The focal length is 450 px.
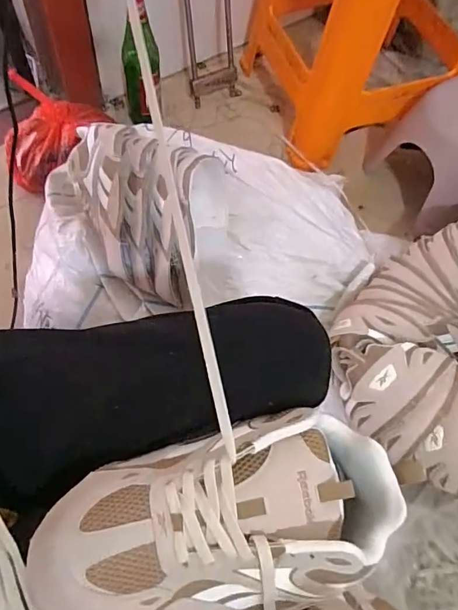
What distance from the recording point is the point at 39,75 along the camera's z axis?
92.5 cm

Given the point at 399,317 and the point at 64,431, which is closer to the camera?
the point at 64,431

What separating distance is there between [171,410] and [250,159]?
56.4cm

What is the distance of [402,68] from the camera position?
3.717 feet

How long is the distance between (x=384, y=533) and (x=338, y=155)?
830 mm

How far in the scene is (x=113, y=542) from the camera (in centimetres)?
27.9

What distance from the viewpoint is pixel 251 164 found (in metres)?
0.797

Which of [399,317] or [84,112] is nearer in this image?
[399,317]

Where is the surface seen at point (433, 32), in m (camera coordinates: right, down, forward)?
(0.456, -0.616, 1.071)

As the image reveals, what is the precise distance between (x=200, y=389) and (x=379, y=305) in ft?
1.413

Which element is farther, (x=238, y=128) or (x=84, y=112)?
(x=238, y=128)

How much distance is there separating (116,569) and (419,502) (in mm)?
526

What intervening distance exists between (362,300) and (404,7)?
72.8 cm

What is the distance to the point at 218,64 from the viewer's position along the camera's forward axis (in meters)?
0.967

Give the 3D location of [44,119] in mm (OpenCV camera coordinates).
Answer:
(-338, -336, 803)

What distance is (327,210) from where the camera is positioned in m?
0.828

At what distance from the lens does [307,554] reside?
0.952 feet

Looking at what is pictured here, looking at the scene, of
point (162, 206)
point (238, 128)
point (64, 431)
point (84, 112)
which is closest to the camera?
point (64, 431)

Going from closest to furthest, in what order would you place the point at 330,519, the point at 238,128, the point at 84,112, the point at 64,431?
the point at 330,519 → the point at 64,431 → the point at 84,112 → the point at 238,128

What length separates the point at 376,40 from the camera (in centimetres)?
81.3

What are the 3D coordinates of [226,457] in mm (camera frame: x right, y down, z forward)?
(-3, 105, 309)

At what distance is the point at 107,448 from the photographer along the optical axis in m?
0.353

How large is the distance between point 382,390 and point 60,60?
832 mm
